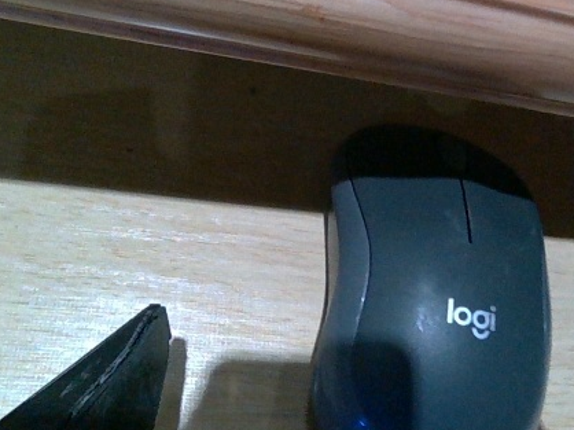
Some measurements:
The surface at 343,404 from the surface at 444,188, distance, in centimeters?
around 5.6 centimeters
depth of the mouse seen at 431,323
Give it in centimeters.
around 11.3 centimeters
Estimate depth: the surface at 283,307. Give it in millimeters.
around 141 millimeters
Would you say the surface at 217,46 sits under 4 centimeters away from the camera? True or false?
false
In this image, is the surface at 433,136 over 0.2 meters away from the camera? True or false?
false
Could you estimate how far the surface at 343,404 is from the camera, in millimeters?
around 111 millimeters
